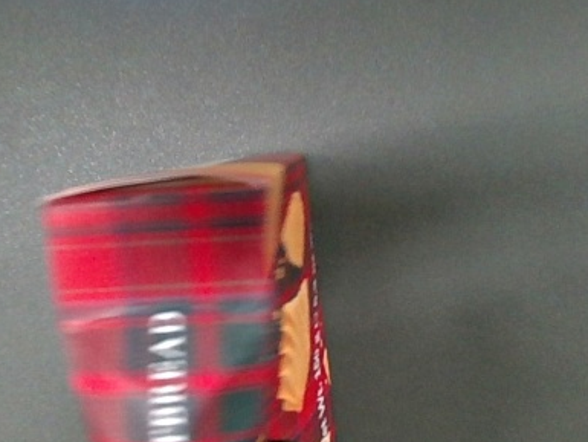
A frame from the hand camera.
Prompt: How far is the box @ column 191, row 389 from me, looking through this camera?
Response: ~10.9 cm

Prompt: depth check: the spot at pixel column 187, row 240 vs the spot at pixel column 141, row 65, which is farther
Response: The spot at pixel column 141, row 65

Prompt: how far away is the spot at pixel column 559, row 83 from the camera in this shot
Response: ~20.8 cm

